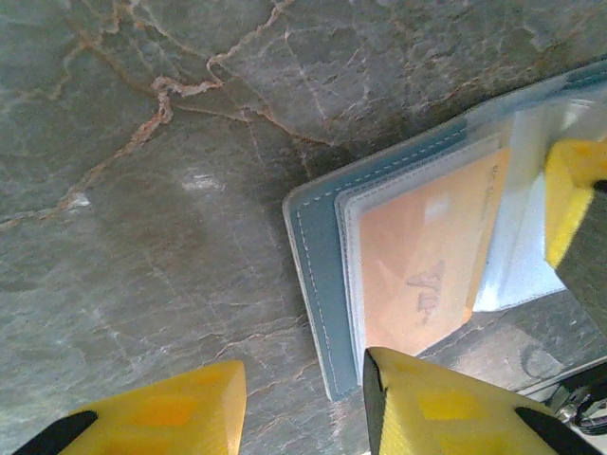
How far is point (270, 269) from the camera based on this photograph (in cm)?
12.1

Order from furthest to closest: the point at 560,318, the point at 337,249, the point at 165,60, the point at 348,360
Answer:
the point at 560,318, the point at 348,360, the point at 337,249, the point at 165,60

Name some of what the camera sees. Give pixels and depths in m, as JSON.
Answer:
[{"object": "orange credit card", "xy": [425, 255], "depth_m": 0.123}]

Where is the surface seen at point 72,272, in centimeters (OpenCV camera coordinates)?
(-5.9, 1.2, 9.7)

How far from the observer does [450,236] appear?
0.122 meters

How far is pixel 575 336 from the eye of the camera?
0.257 m

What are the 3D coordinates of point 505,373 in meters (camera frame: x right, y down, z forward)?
(0.141, 0.100, 0.254)

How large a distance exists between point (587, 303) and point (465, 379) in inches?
2.63

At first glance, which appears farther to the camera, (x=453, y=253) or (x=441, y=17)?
(x=453, y=253)

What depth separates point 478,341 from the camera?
0.207 m

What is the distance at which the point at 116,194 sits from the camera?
89 millimetres

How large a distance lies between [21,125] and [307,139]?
0.063 m

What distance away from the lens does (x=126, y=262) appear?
0.101 m

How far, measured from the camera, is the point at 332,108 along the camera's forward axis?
96 millimetres

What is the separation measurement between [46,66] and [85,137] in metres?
0.015

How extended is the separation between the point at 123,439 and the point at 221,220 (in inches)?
2.28

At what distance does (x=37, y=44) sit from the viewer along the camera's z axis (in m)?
0.068

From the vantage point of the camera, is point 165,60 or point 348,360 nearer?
point 165,60
